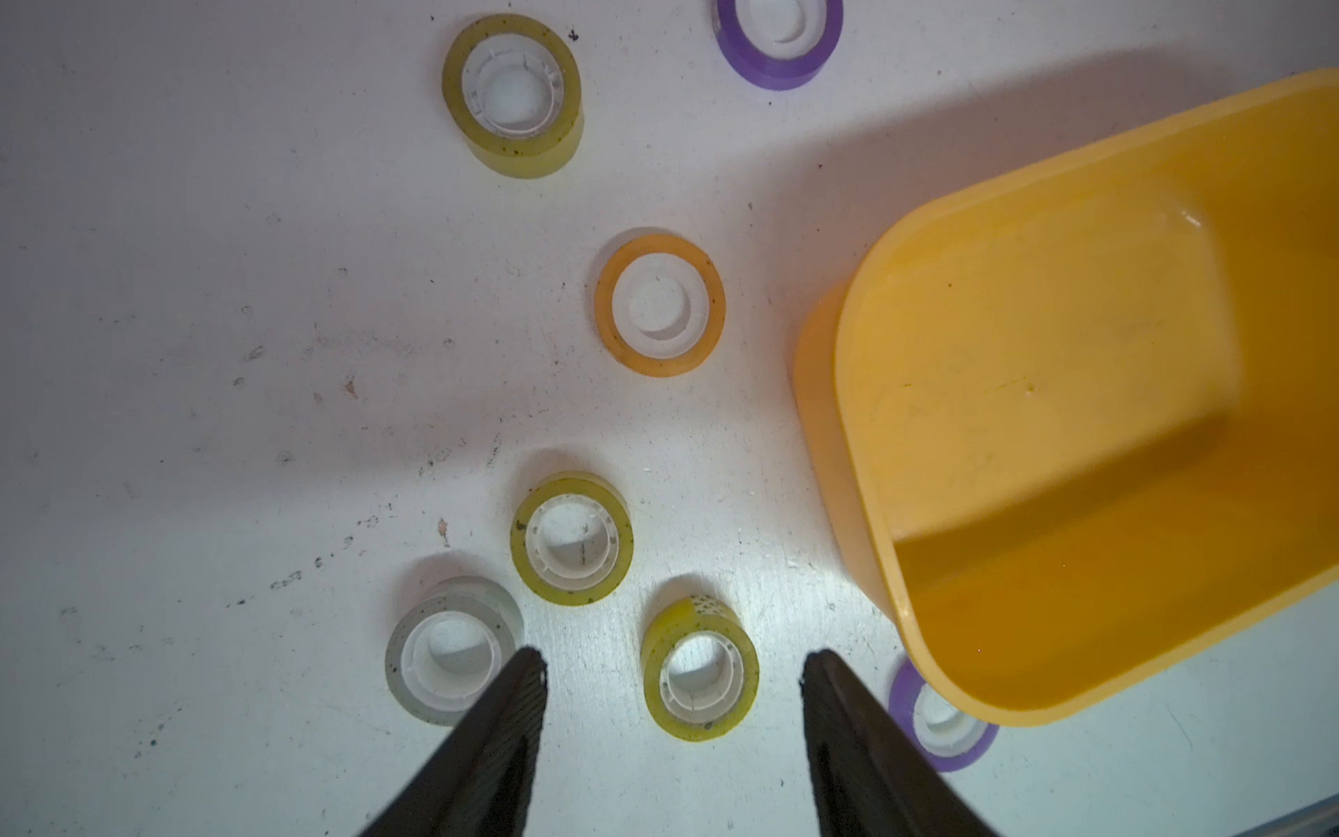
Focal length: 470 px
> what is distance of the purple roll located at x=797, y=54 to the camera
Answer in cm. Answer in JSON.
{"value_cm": 19.6}
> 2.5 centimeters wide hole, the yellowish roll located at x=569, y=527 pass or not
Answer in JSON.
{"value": false}
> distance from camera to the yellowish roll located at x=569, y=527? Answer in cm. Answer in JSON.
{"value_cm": 19.6}
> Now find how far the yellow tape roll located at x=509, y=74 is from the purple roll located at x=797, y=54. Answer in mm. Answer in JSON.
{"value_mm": 118}
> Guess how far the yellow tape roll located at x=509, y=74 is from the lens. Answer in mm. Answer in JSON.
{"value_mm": 184}
